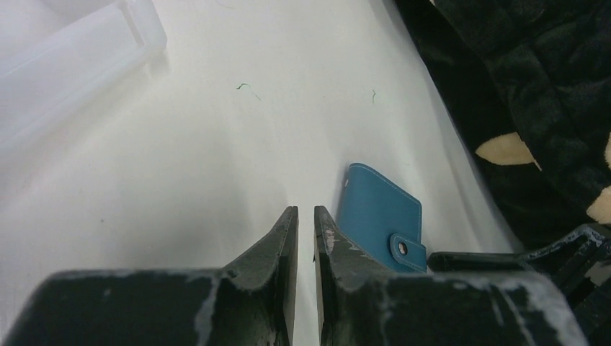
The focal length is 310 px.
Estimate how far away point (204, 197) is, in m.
0.176
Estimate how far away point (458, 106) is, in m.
0.359
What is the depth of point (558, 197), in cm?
28.4
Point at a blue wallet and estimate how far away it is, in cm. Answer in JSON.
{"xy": [380, 212], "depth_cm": 22.2}
